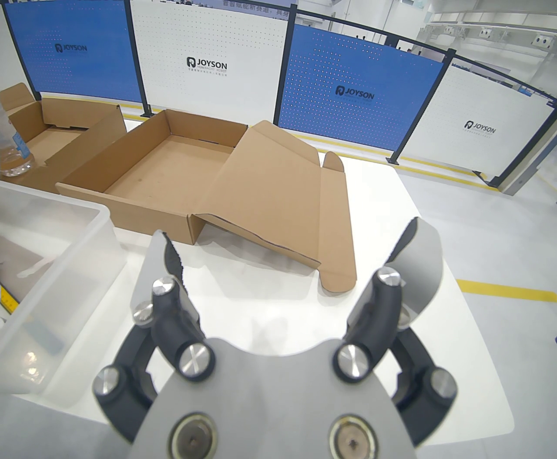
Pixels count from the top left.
> Is pixel (279, 75) nearer than 100 centimetres to the camera or not?
no
> Tell me how far it is between pixel (279, 75) and pixel (149, 101). Tell me briefly.
151 centimetres or so.
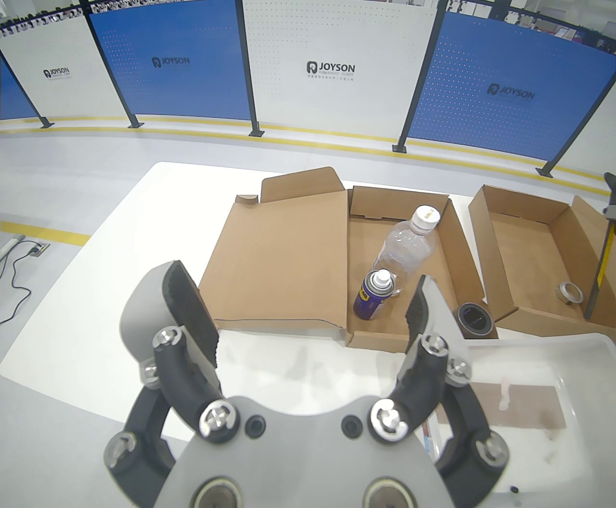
> Is pixel (288, 393) nearer than 20 centimetres to the camera or not?
no
> Tell me how far it is between pixel (287, 265) and pixel (156, 205). Tell me briefly.
40 centimetres or so.
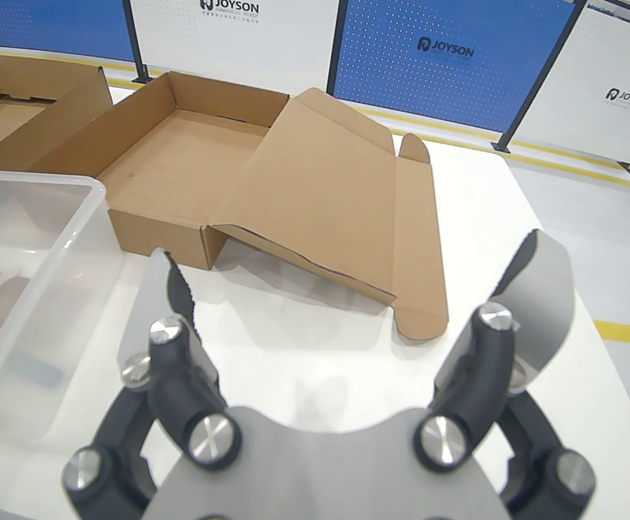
> Is pixel (536, 317) nearer than 10 centimetres to the camera or not?
yes
> Tell me how far it is between pixel (454, 49) and pixel (35, 419). Tell me briefly.
256 centimetres or so.
